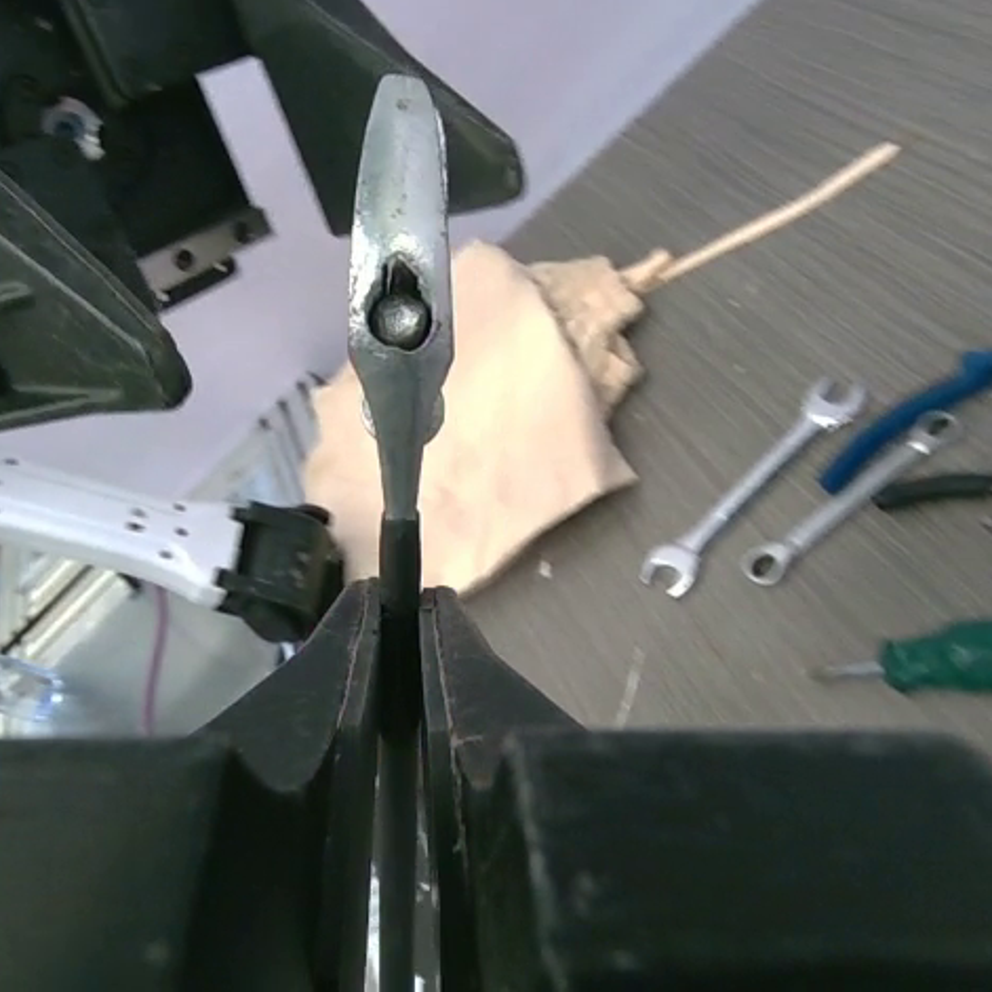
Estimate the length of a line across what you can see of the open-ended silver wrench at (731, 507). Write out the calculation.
Physical size ~ 16.0 cm
Endpoints: (664, 576), (849, 386)
Size in the image = sqrt((849 - 664)**2 + (576 - 386)**2) = 265 px
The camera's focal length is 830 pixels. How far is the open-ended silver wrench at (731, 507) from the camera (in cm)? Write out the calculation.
Depth = focal length * physical size / size in the image = 830 * 16.0 / 265 = 50.1 cm
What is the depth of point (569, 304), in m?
0.630
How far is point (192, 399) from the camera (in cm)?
85.1
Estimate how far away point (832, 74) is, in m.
0.606
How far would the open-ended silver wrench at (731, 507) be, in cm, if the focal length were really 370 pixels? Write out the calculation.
Depth = focal length * physical size / size in the image = 370 * 16.0 / 265 = 22.3 cm
